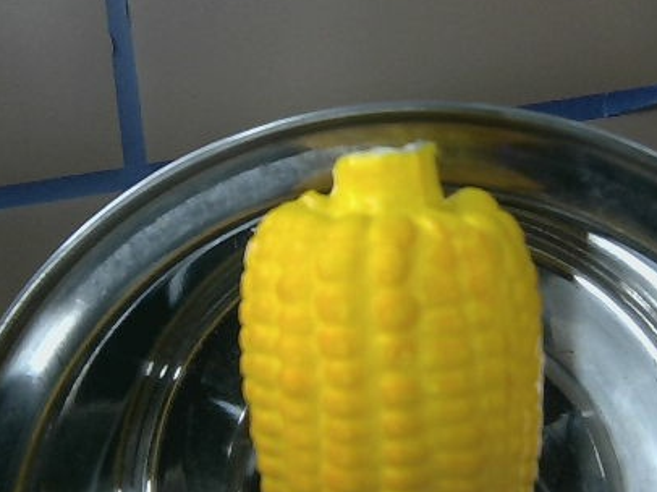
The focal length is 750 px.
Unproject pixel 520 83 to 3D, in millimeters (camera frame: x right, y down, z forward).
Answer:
(76, -65, 296)

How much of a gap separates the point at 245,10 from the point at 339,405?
22.4cm

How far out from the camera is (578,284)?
0.748ft

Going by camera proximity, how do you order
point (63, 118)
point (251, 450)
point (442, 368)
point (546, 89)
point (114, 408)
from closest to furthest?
point (442, 368)
point (114, 408)
point (251, 450)
point (546, 89)
point (63, 118)

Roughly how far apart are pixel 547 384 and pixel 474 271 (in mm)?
139

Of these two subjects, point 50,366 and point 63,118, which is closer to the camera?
point 50,366

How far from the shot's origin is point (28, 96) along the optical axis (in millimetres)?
324

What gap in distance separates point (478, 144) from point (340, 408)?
0.079 metres

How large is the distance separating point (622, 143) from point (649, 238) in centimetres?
2.5

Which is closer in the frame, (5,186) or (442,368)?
(442,368)

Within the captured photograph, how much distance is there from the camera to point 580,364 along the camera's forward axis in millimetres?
245

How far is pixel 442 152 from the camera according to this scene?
0.180 metres

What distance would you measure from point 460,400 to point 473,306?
0.016 metres

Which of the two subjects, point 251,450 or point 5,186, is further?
point 5,186

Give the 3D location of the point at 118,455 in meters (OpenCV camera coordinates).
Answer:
(-0.064, 0.064, 0.231)

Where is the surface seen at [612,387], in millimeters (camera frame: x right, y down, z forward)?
(90, 45, 240)

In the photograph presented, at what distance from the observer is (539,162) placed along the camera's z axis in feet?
0.580

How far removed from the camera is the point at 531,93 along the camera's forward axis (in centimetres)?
29.5

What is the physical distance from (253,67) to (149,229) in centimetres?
14.0

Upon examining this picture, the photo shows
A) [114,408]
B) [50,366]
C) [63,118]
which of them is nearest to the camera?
[50,366]

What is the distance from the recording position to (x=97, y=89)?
0.319 meters

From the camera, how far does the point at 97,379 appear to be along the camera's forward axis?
0.673 ft

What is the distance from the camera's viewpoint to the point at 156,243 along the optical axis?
19.1cm
